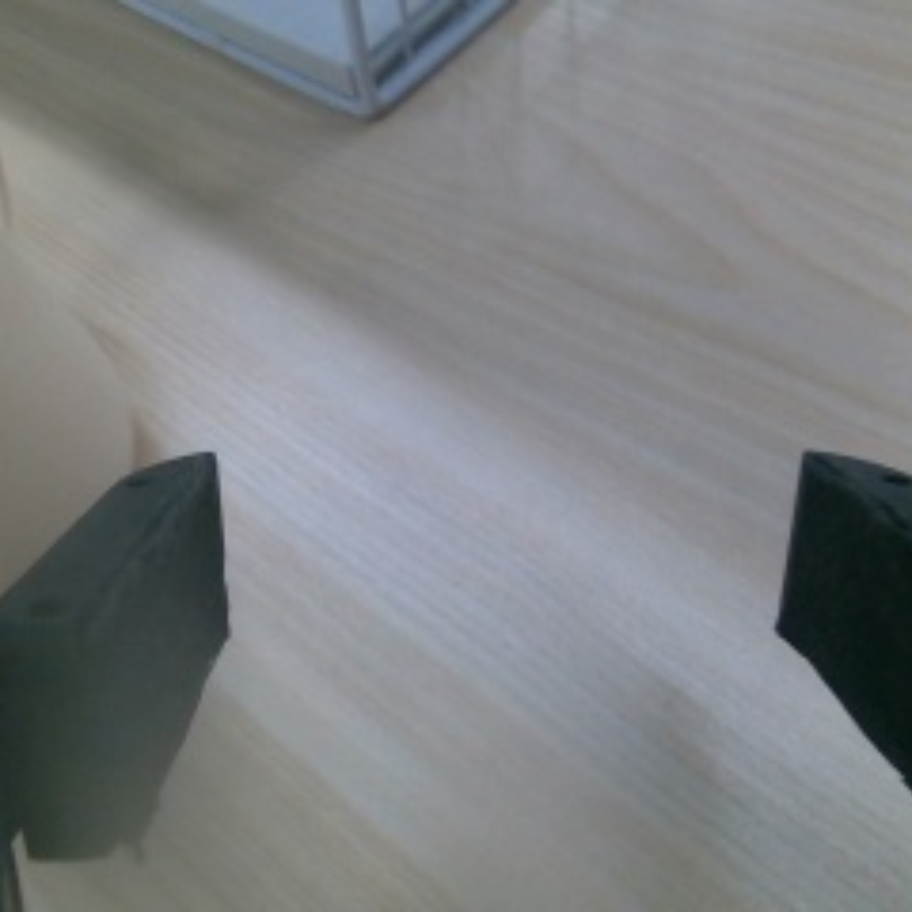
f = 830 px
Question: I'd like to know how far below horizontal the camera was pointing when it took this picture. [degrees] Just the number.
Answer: 61

